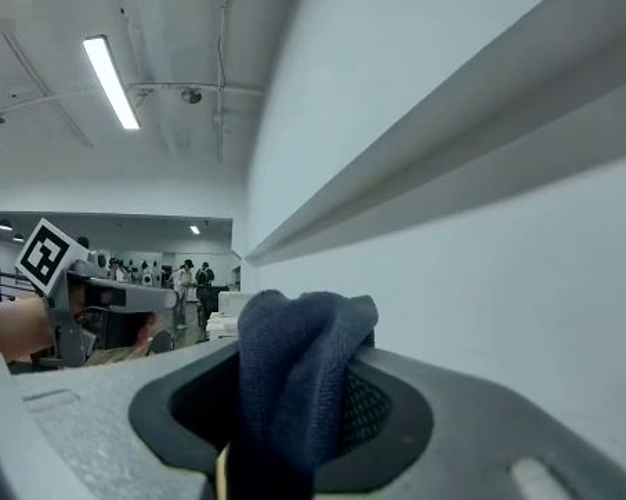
What depth does the camera see the spot at pixel [192, 151] at? (in m) -> 2.88 metres
what is distance of the spot at pixel [194, 151] to the camera
(in m) -> 2.90 metres
What's farther from the viewpoint: the spot at pixel [387, 112] or the spot at pixel [123, 307]? -> The spot at pixel [387, 112]
What depth does the camera see the spot at pixel [246, 177] at? (in m) -> 3.01 metres
For this image, determine the depth of the spot at pixel [231, 322]. (in m) -> 1.69 metres
How far does the spot at pixel [245, 79] lie from the point of view of this shot? (in m) -> 1.63 metres
